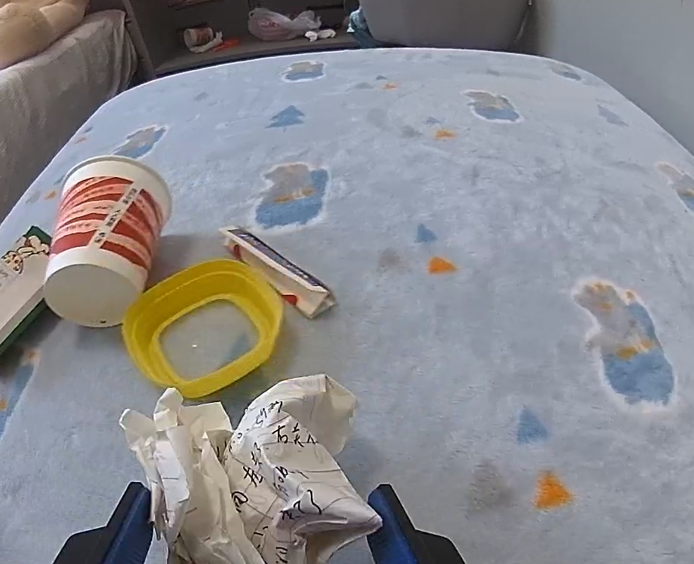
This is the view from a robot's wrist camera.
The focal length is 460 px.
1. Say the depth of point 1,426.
182 millimeters
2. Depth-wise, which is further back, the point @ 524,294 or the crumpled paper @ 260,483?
the point @ 524,294
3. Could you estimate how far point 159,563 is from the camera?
136 millimeters
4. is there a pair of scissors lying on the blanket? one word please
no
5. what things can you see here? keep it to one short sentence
there's a crumpled paper with writing, a paper cup, a yellow plastic container, a small folded packet and part of a box on a patterned blanket.
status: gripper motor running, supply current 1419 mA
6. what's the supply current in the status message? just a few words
it's 1419 mA
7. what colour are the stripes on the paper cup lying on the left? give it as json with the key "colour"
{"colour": "red"}
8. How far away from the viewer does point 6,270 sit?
224 millimeters
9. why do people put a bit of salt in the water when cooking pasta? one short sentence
it seasons the pasta as it cooks so it tastes better.
